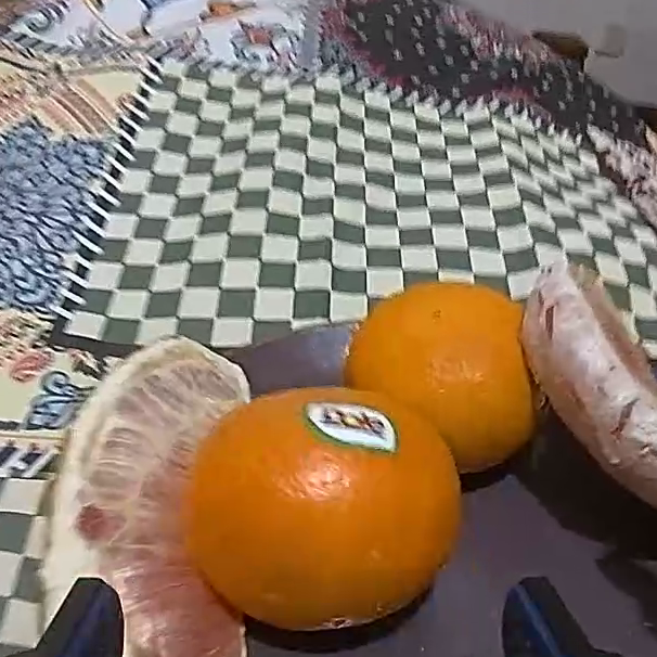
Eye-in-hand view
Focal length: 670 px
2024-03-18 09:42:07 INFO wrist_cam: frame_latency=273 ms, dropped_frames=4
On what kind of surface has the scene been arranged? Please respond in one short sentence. The items are on a dark, smooth surface resting on a patterned, patchwork-style cloth.
Check whether the width of the stickered orange seen at column 323, row 520 is under 0.2 m. Yes or no? yes
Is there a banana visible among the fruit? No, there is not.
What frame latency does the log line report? 273 ms
If I'm looking through this camera, how far away is the stickered orange seen at column 323, row 520 (metres)? approx. 0.138 m
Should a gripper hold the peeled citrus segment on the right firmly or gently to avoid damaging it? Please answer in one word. Gently
